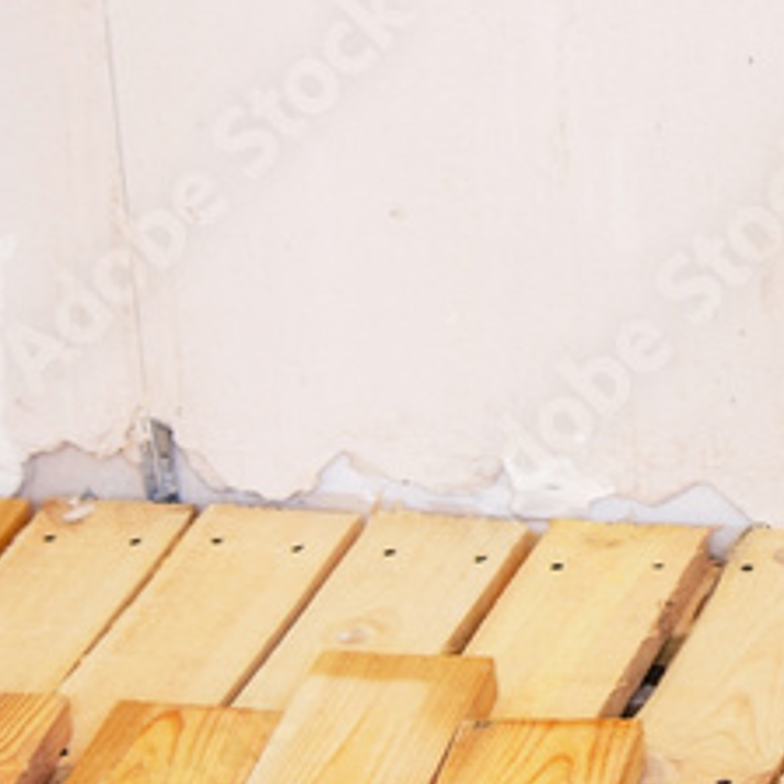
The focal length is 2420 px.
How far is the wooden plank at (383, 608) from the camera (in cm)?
284.0
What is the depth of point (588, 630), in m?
2.742
